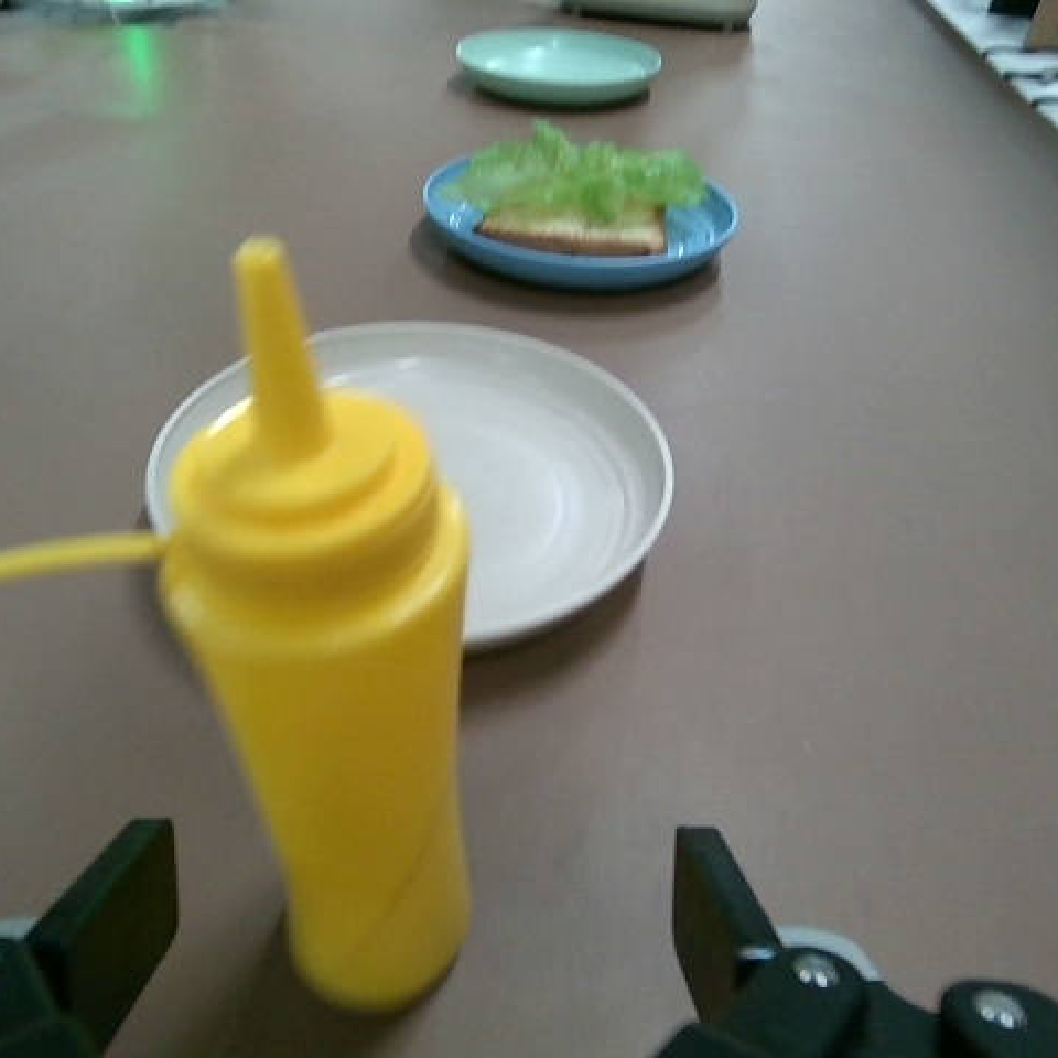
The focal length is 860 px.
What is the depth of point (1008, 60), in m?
1.024
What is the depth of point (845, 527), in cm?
34.5
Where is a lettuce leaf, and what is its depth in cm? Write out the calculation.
Pixel: (543, 175)
Edge pixels: (470, 162), (703, 181)
Apparent size = sqrt((703 - 470)^2 + (181 - 162)^2) = 234 px
True size ≈ 15.0 cm
Depth = focal length * true size / apparent size = 860 * 15.0 / 234 = 55.1 cm
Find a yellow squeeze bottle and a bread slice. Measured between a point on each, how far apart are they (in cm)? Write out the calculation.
Yellow squeeze bottle: at (314, 571), depth ≈ 11.1 cm
Bread slice: at (638, 232), depth ≈ 50.6 cm
Gap in the image plane ≈ 21.5 cm
Depth gap = 50.6 - 11.1 = 39.5 cm
Distance = sqrt(gap in the image plane^2 + depth gap^2) = sqrt(21.5^2 + 39.5^2) = 45.0 cm
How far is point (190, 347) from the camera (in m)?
0.432
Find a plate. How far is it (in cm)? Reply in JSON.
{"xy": [554, 452], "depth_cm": 36.2}
